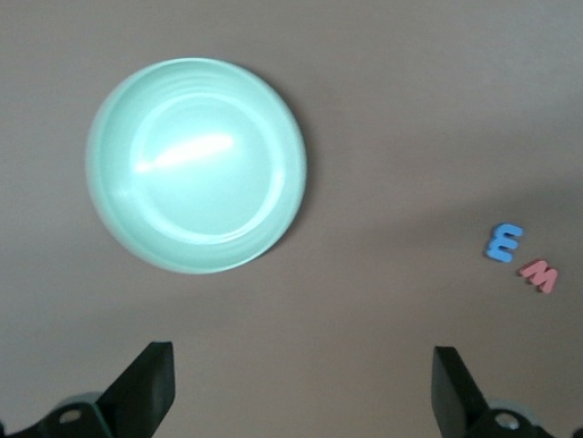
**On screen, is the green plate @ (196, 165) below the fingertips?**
No

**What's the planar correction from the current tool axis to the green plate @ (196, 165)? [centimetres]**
12.0 centimetres to the left, 7.4 centimetres up

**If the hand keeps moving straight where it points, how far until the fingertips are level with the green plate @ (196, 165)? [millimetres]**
Approximately 268 millimetres

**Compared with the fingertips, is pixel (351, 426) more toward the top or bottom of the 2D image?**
Bottom

